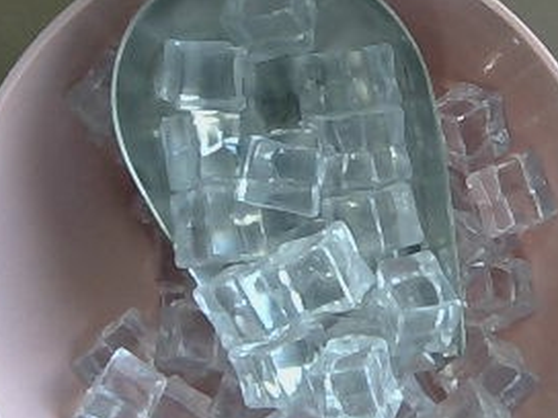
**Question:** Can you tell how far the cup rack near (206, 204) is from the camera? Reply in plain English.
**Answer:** No cup rack in view, so I can't say.

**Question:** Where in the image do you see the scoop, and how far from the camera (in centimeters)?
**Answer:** (265, 126), 29.9 cm

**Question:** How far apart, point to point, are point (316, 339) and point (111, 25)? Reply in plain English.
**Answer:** Roughly 11.8 cm.

